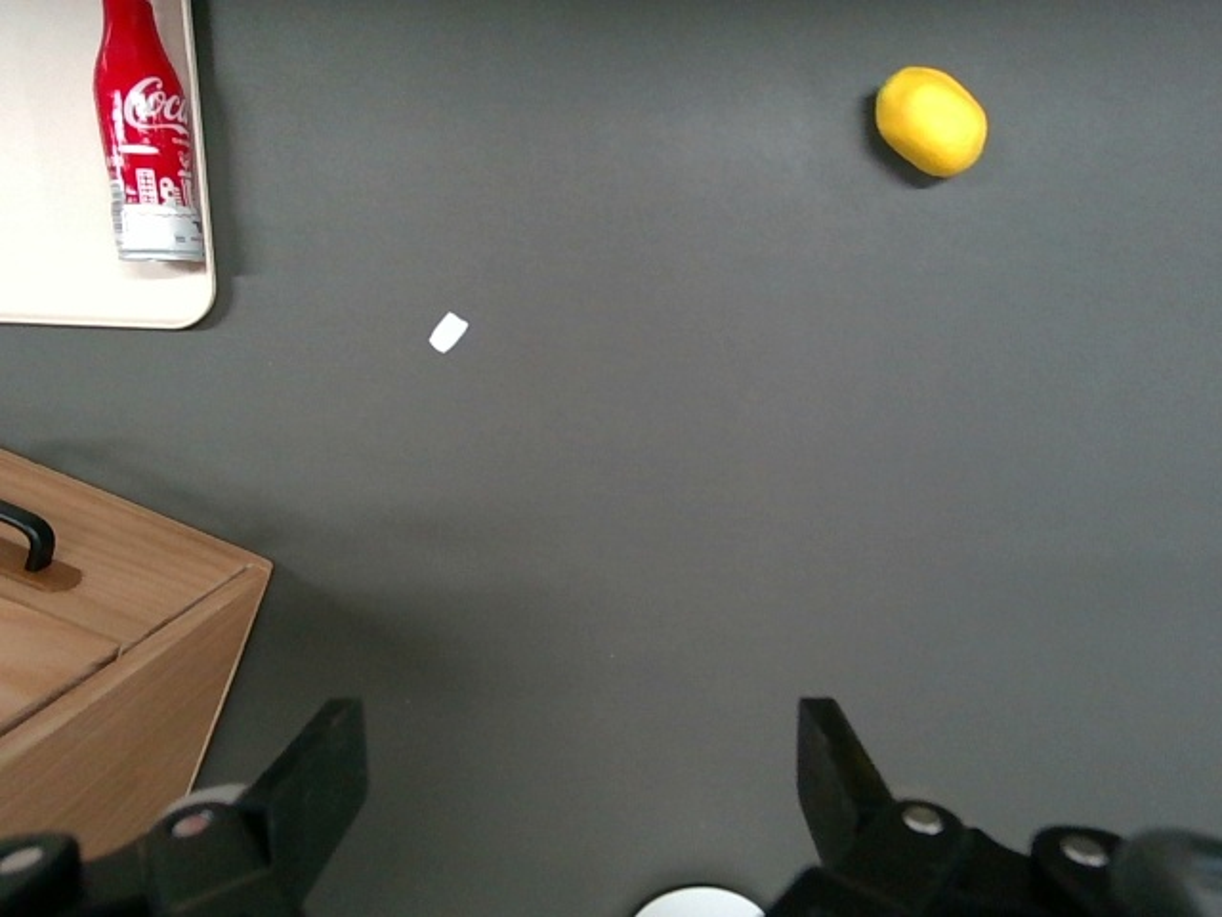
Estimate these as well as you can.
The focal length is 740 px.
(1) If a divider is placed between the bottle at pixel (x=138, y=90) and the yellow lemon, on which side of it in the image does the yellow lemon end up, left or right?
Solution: right
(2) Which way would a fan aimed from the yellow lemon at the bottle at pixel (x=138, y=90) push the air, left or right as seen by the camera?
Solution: left
